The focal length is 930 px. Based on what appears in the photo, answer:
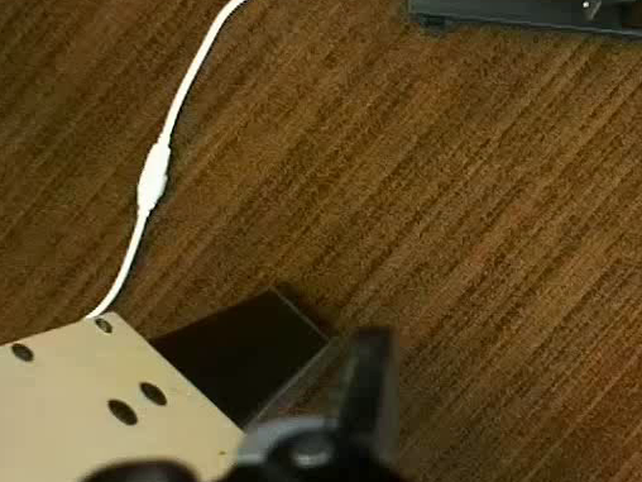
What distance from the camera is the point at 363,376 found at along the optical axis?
13.7 cm

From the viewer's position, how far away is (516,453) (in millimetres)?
1150

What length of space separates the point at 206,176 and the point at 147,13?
23.1 cm

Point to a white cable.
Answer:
(195, 67)

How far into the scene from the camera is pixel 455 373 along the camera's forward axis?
1.163 metres

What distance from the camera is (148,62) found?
1270 mm

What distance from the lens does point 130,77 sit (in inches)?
50.23

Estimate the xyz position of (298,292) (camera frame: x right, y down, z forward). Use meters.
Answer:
(-0.026, 0.067, 1.206)

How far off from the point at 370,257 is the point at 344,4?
32.1cm

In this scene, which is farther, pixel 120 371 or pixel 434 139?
pixel 434 139

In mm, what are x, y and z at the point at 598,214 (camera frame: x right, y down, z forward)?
(342, -33, 1111)

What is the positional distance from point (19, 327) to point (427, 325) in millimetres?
552

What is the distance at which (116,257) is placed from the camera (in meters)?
1.287

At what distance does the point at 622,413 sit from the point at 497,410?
0.516ft

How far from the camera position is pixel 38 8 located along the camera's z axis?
1.300m

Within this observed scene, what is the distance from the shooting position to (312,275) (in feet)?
3.945

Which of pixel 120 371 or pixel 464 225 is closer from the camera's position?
pixel 120 371
